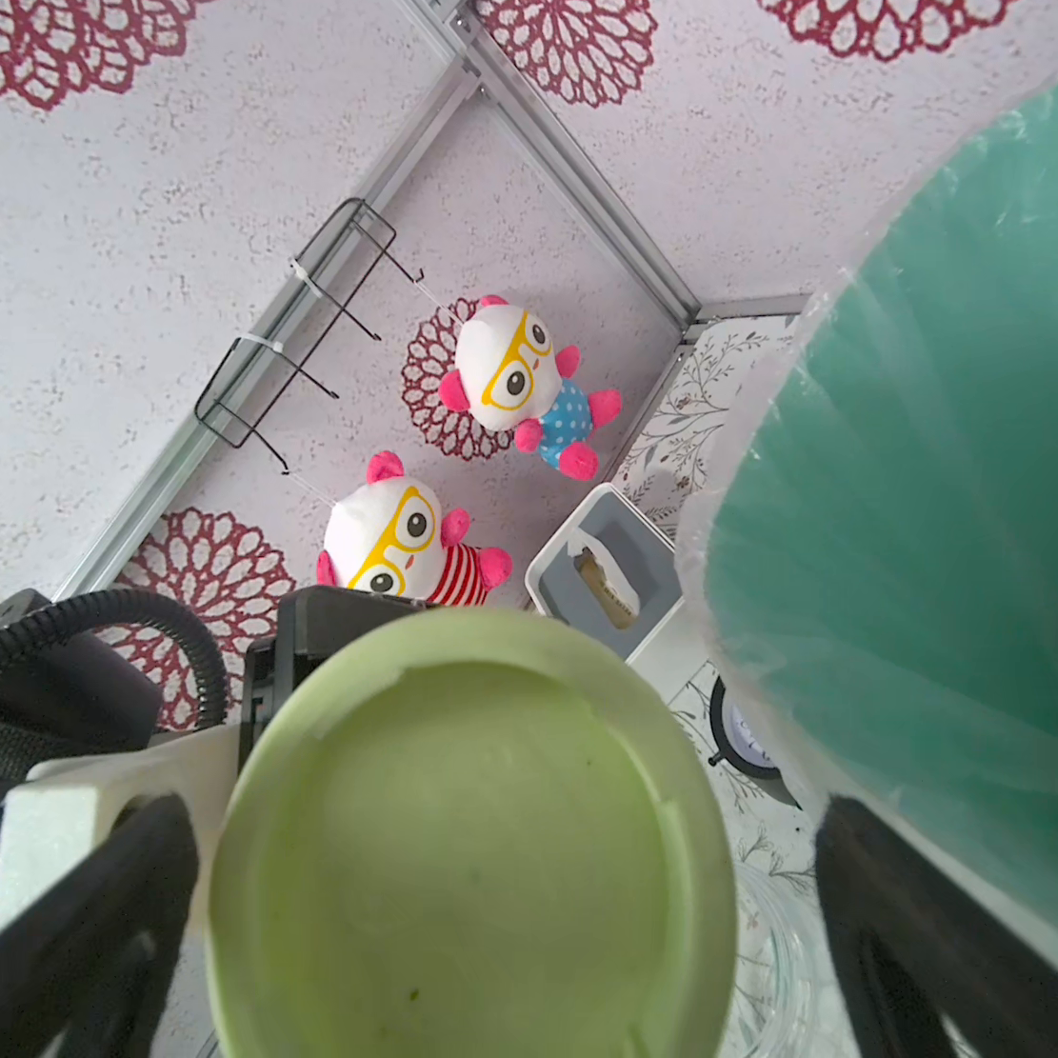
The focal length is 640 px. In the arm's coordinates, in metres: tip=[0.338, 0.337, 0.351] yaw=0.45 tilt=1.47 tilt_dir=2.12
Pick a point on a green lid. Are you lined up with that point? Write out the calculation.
Green lid: at (472, 888)
Where the gripper would land if lowered vertically: (511, 838)
Error right in the image ≈ -0.005 m
Error up in the image ≈ -0.005 m
Image right, in the arm's axes = (cos(yaw), sin(yaw)) = (cos(0.45), sin(0.45)) = (0.900, 0.435)
Image up, in the arm's axes = (-sin(yaw), cos(yaw)) = (-0.435, 0.900)
Move = error right × image right + error up × image up = -0.005 × (0.900, 0.435) + (-0.005) × (-0.435, 0.900) = (-0.002, -0.007) m
New position = tip + move = (0.338, 0.337) + (-0.002, -0.007) = (0.336, 0.330) m
Distance to move = √((-0.002)² + (-0.007)²) = 0.007 m
Lined up (within 0.02 m)? 0.007 < 0.02, so yes
